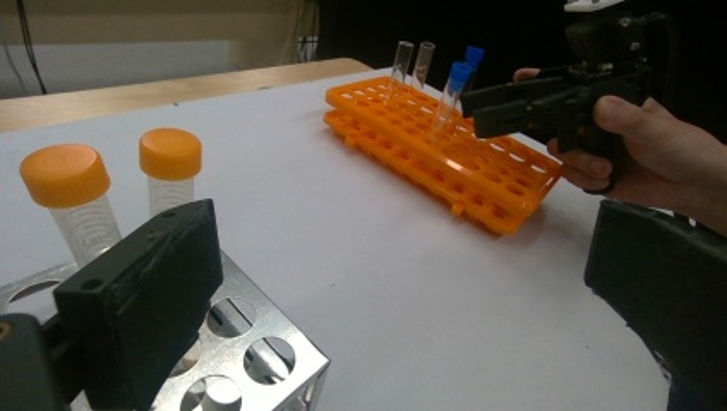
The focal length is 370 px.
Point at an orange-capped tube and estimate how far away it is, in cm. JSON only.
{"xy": [170, 148], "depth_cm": 13.3}
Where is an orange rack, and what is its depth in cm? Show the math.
Pixel: (491, 175)
Opposite edges: (326, 96), (539, 204)
Span in the image = √((539 - 326)² + (204 - 96)²) = 239 px
Actual span ≈ 23.8 cm
Distance = focal length · actual span / span in the image = 370 · 23.8 / 239 = 36.8 cm
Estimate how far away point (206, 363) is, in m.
0.129
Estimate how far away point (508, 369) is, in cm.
24.2
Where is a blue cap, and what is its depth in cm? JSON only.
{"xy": [475, 53], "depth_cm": 35.9}
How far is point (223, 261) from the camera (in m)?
0.165
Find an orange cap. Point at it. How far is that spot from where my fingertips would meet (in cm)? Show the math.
Where the fingertips would meet: at (395, 230), depth ≈ 11.4 cm
Orange cap: at (64, 175), depth ≈ 11.1 cm
Ahead = object depth - fingertip depth = 11.1 - 11.4 = -0.3 cm
Right of the fingertips ≈ -10.0 cm
Down from the fingertips ≈ -1.6 cm
Distance = √(ahead² + right² + down²) = √((-0.3)² + (-10.0)² + (-1.6)²) = 10.1 cm
